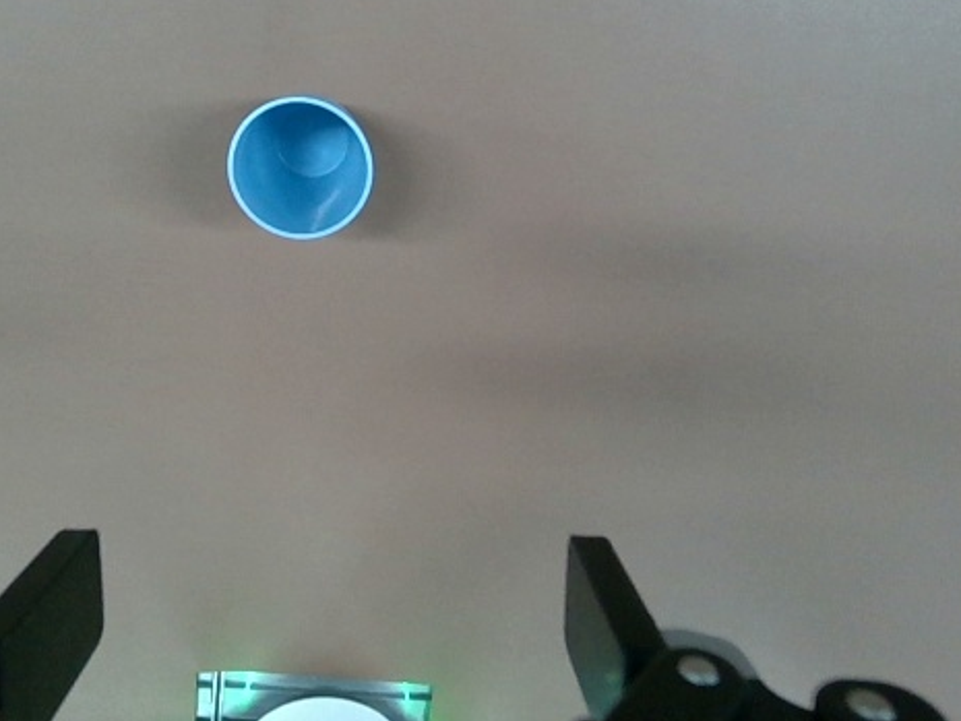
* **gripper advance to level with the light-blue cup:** 0.384 m
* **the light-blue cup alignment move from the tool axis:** left: 0.049 m / up: 0.086 m
